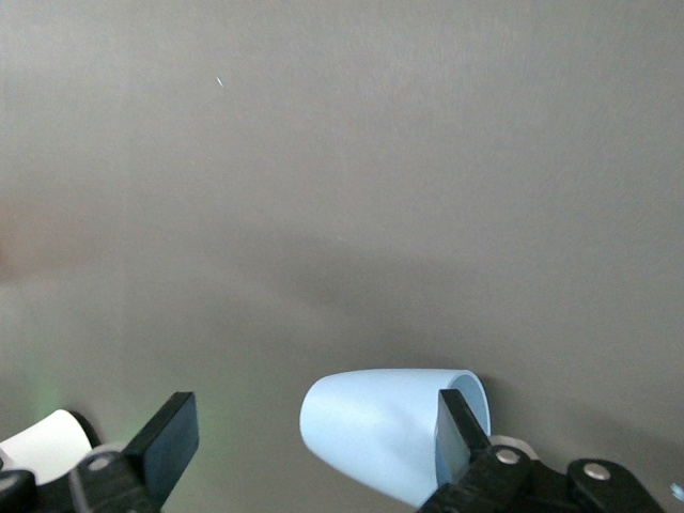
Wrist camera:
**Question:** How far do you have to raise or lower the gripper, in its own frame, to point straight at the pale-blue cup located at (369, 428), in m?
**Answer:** down by 0.032 metres

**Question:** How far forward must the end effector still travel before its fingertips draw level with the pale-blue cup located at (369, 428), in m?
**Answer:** 0.054 metres

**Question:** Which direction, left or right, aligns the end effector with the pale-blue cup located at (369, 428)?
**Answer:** right

